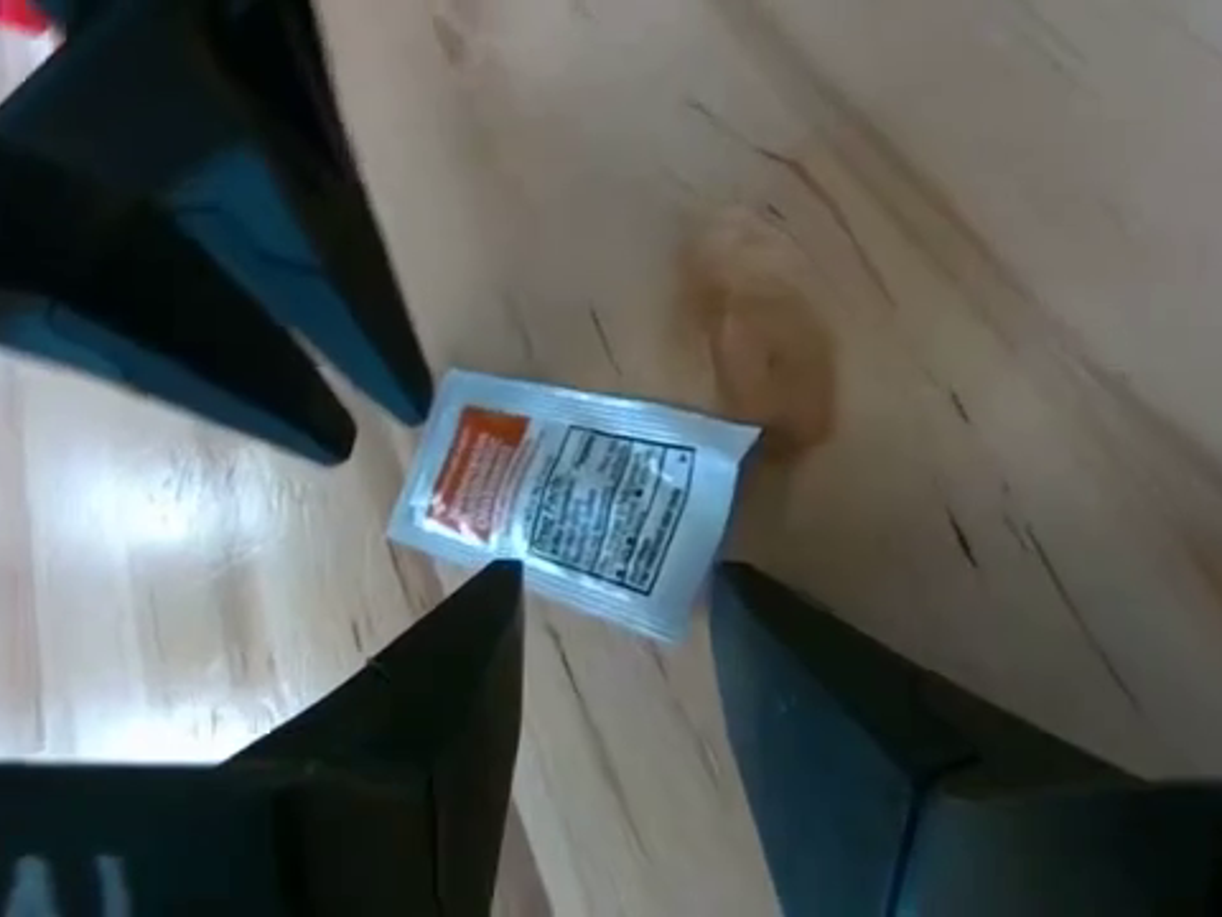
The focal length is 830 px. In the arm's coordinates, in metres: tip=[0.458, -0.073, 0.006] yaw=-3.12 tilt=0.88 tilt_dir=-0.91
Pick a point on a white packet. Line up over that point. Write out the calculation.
White packet: at (574, 482)
Spot straight below the gripper: (637, 610)
Gap right in the picture ≈ -0.002 m
Gap up in the picture ≈ 0.015 m
Picture right, in the arm's axes = (cos(yaw), sin(yaw)) = (cos(-3.12), sin(-3.12)) = (-1.000, -0.022)
Picture up, in the arm's axes = (-sin(yaw), cos(yaw)) = (0.022, -1.000)
Move = gap right × picture right + gap up × picture up = -0.002 × (-1.000, -0.022) + 0.015 × (0.022, -1.000) = (0.002, -0.015) m
Goal = tip + move = (0.458, -0.073) + (0.002, -0.015) = (0.460, -0.088) m
Distance to move = √(0.002² + (-0.015)²) = 0.015 m
Lined up before moving (within 0.02 m)? 0.015 < 0.02, so yes
